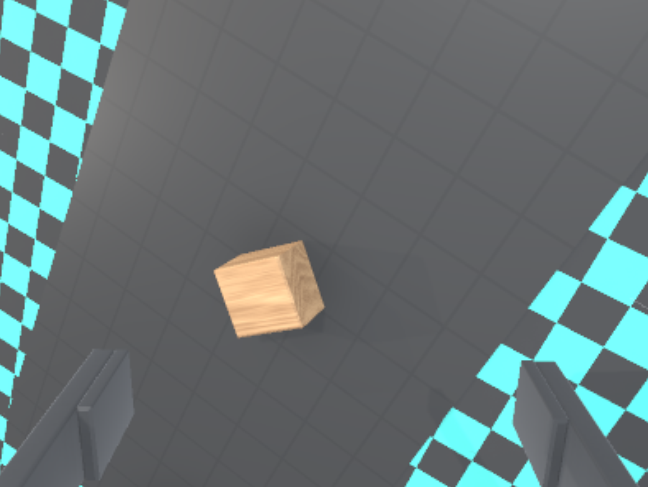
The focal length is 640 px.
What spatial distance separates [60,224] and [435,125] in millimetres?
285

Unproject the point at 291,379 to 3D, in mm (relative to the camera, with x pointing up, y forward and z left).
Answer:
(-89, 423, 21)

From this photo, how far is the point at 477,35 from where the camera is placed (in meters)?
0.315

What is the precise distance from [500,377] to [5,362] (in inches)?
16.00

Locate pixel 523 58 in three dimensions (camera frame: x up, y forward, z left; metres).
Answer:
(0.089, 0.309, -0.096)

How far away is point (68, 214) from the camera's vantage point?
460 millimetres

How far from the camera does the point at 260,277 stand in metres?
0.368

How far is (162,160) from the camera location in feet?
1.356

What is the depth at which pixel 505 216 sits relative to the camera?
0.335 meters

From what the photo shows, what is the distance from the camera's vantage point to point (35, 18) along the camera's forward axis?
0.422 metres

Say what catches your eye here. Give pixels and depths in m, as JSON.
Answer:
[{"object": "block", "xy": [270, 290], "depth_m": 0.368}]

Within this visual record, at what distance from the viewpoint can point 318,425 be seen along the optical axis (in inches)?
16.74

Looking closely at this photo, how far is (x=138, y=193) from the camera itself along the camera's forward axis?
16.88 inches
